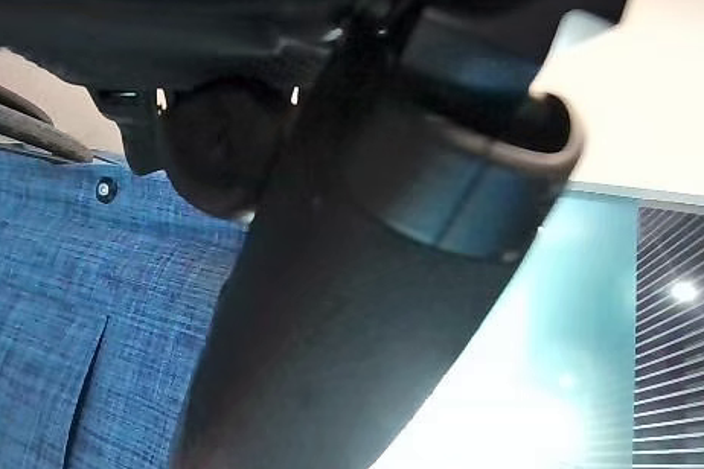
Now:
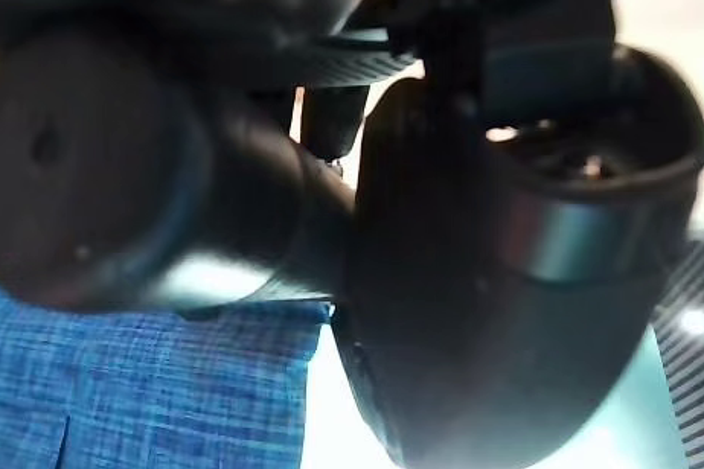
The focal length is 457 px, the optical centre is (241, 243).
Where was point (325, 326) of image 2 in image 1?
hidden
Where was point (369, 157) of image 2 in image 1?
moved
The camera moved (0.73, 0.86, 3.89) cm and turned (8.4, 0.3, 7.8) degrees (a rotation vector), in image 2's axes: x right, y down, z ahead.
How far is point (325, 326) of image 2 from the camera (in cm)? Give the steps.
Match in image 1: hidden, so can't triangulate
Depth by eye ≈ 14.0 cm
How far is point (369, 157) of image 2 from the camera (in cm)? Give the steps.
Match in image 1: it moved, so can't triangulate
Depth by eye ≈ 7.7 cm
